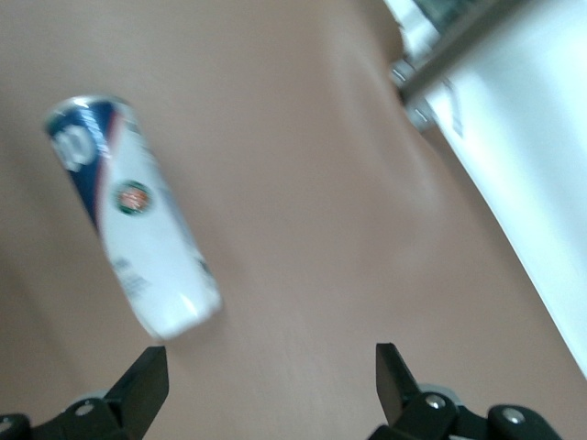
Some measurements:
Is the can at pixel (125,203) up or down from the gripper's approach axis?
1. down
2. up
2

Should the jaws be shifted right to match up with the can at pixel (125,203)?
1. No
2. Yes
1

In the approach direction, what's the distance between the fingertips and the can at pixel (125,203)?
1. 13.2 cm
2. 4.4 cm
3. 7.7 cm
1

